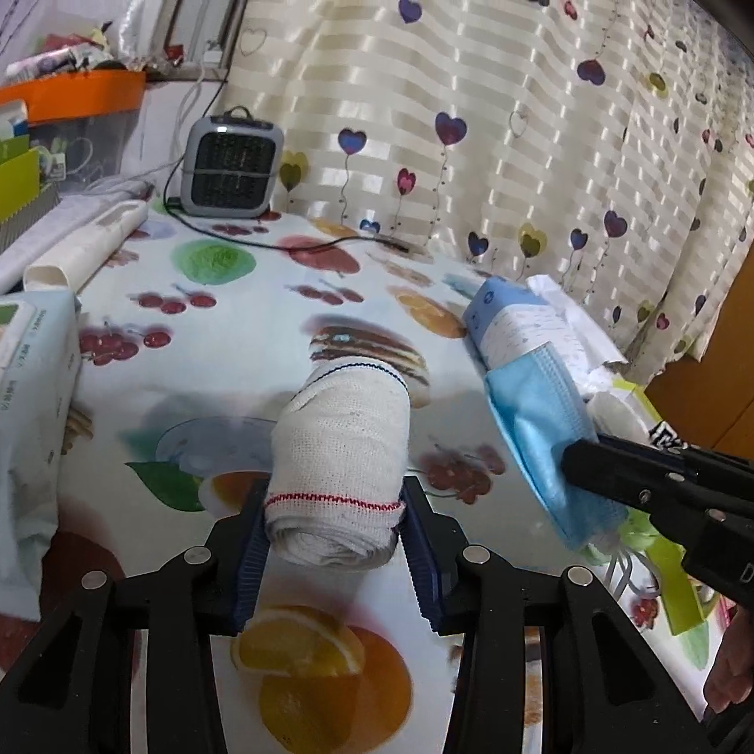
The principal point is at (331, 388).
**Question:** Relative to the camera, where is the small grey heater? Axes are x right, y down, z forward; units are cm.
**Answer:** -11.9, -28.0, 34.6

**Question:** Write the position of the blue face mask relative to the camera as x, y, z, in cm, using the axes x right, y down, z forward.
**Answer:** 8.4, 0.3, 13.2

